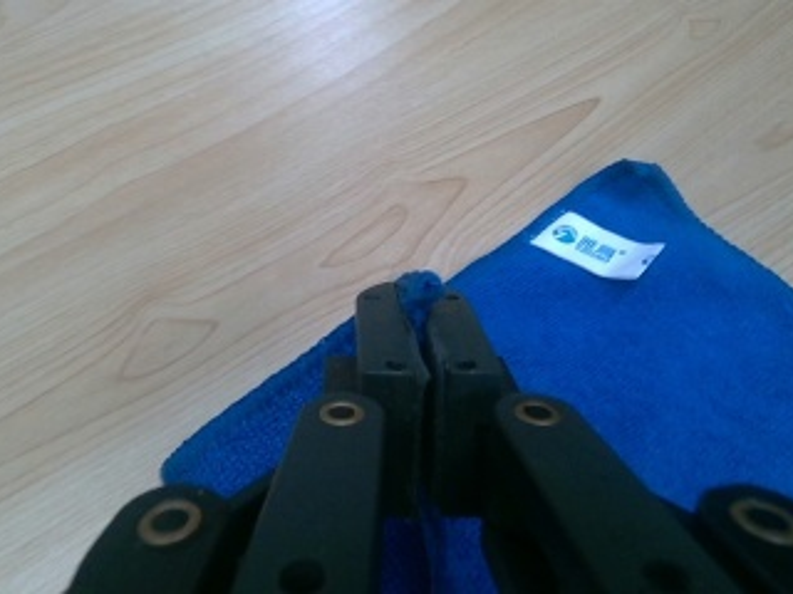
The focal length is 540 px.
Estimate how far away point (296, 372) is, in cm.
14.7
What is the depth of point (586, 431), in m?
0.069
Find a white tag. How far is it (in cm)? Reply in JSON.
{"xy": [581, 241], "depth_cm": 17.6}
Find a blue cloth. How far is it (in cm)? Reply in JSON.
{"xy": [714, 377], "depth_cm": 15.9}
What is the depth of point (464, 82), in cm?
21.4
